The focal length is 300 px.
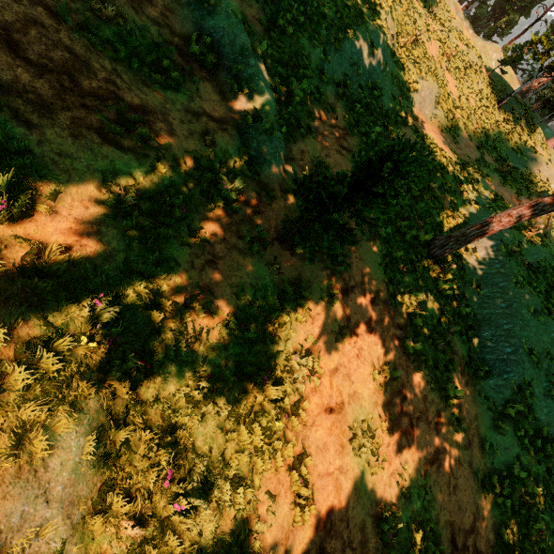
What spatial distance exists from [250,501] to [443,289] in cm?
1014

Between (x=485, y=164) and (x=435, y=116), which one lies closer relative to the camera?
(x=435, y=116)

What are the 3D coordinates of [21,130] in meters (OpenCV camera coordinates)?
(-3.54, -2.03, 4.02)

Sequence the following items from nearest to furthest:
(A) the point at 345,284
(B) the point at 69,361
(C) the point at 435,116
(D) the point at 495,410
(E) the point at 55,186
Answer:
(B) the point at 69,361
(E) the point at 55,186
(A) the point at 345,284
(D) the point at 495,410
(C) the point at 435,116

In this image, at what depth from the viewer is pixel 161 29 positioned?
655cm

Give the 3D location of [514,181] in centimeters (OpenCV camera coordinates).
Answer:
(1626, -656, 2088)

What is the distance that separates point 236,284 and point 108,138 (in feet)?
11.2

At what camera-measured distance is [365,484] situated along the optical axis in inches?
268

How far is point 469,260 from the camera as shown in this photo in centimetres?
1363

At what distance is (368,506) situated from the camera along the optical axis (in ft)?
21.8

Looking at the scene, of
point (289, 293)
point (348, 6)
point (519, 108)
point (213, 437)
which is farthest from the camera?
point (519, 108)

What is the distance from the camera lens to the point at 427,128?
52.9 feet

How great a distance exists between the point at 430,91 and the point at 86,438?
20.6m

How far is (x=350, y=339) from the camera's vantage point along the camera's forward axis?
8.08 meters

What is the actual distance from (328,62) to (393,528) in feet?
47.0

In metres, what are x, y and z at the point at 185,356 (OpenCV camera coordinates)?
(-1.53, 1.32, 5.00)

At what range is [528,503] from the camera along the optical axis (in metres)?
10.1

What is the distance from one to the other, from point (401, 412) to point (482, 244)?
9.60 metres

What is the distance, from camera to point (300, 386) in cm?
632

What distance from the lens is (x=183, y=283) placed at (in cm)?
536

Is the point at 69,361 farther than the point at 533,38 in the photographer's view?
No

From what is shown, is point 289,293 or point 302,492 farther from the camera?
point 289,293

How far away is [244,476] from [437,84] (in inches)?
826
